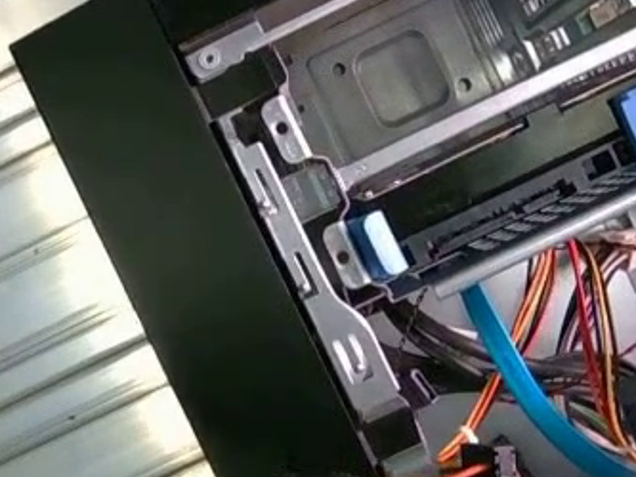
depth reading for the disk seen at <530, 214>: 20.2 cm
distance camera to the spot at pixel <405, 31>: 34.3 cm
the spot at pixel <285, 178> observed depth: 19.7 cm
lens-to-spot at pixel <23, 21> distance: 34.5 cm
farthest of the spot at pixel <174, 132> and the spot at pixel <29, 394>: the spot at pixel <29, 394>
